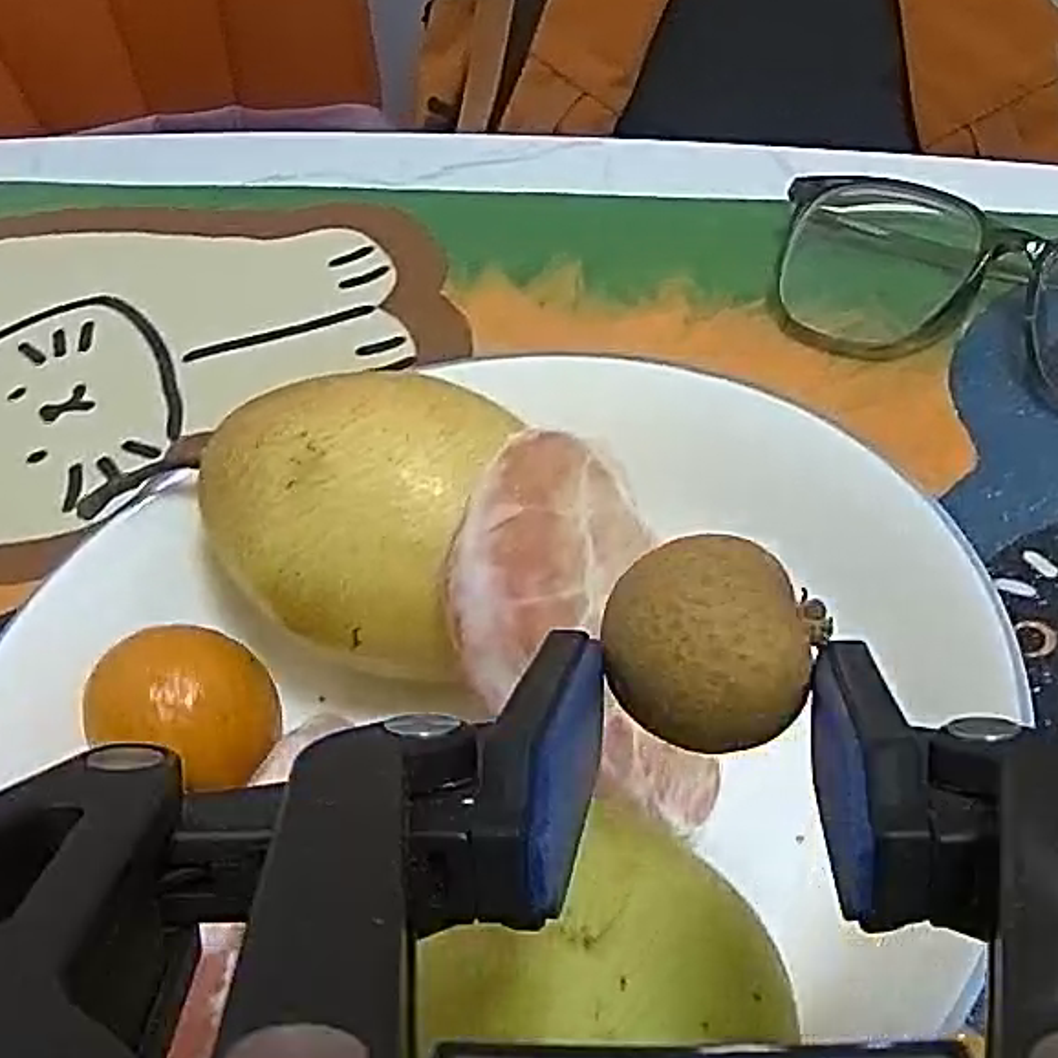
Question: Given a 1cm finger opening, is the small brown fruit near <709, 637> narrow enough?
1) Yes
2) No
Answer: 2

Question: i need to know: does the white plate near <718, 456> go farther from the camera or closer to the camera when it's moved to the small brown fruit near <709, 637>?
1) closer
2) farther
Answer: 1

